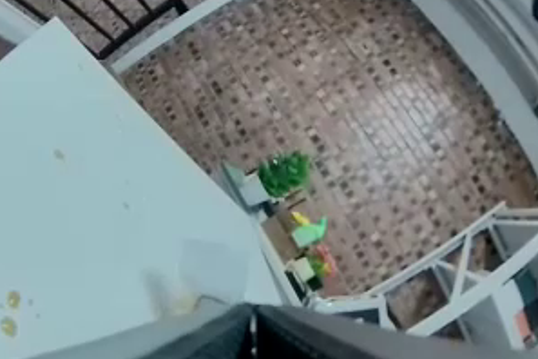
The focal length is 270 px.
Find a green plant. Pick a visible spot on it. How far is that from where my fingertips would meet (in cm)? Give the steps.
Where the fingertips would meet: at (262, 297), depth ≈ 11.0 cm
Green plant: at (285, 171), depth ≈ 96.1 cm
Forward = object depth - fingertip depth = 96.1 - 11.0 = 85.1 cm
Right of the fingertips ≈ 14.1 cm
Down from the fingertips ≈ -5.5 cm
Distance = sqrt(forward^2 + right^2 + down^2) = sqrt(85.1^2 + 14.1^2 + (-5.5)^2) = 86.4 cm
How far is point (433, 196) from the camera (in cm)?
140.7
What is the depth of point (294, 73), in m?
1.687
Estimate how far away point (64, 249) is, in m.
0.213
